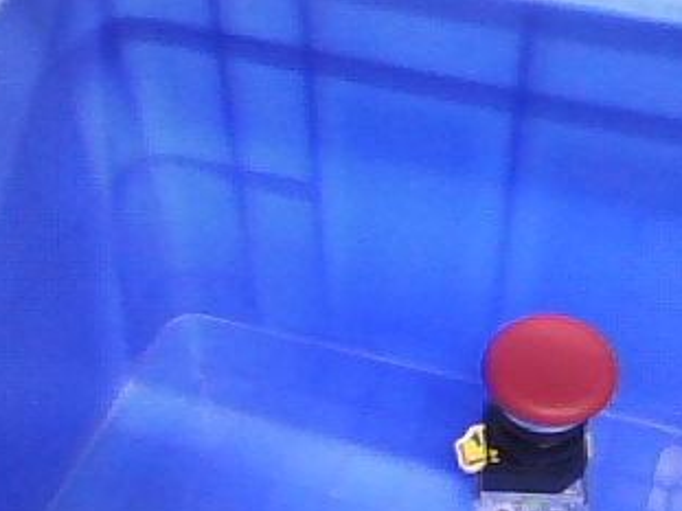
Edge to edge, how wide is the dark red domed button? Answer in cm. Leave out the unit.
3.7

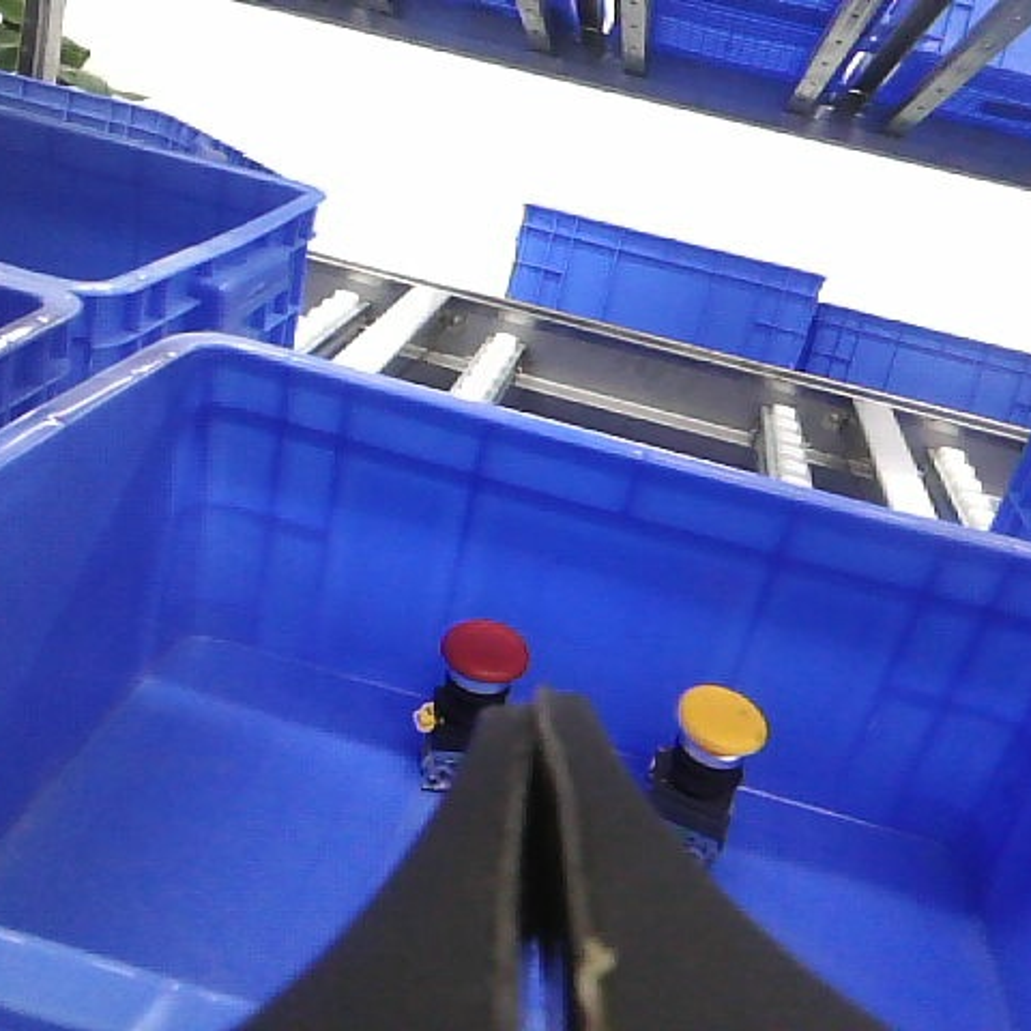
Edge to edge, how wide is the yellow-orange button at pixel 720,718? Answer in cm. Leave out the unit.
3.7

